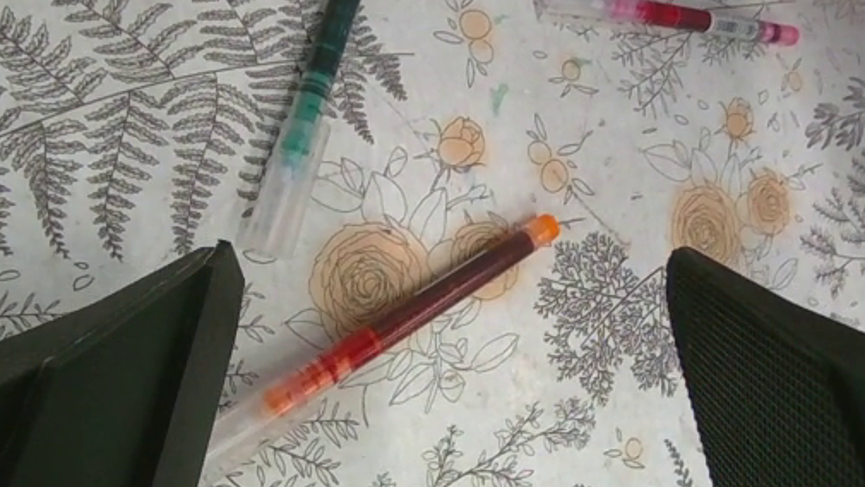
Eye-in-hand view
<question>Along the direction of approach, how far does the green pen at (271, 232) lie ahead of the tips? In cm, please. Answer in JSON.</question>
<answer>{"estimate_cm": 3.6}</answer>
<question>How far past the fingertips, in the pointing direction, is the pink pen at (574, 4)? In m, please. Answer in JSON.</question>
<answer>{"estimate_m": 0.140}</answer>
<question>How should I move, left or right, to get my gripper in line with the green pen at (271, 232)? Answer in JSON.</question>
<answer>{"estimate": "left"}</answer>
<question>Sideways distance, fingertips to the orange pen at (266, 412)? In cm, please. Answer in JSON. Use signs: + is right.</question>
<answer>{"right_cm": -5.2}</answer>
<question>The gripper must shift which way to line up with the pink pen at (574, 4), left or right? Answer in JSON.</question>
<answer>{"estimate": "right"}</answer>
